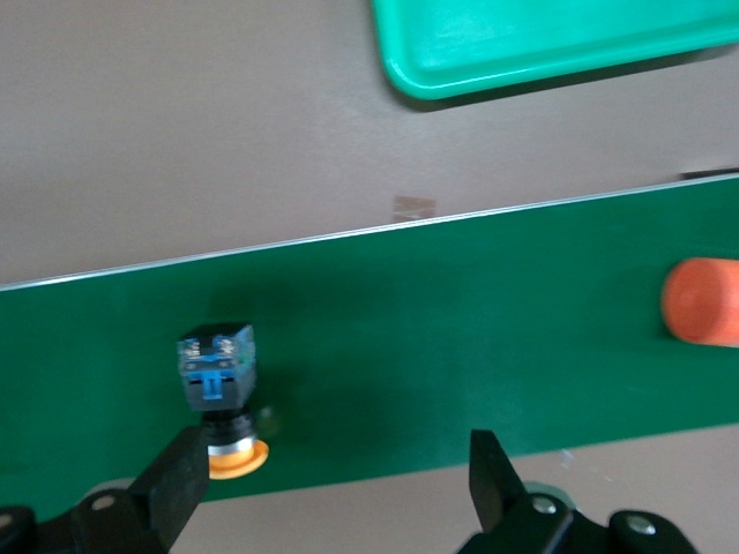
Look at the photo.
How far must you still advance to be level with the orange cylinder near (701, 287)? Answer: 8.0 centimetres.
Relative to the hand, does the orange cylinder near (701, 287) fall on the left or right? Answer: Right.
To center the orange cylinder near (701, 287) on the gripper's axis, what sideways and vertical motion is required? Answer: Right by 19.0 centimetres, up by 4.6 centimetres.
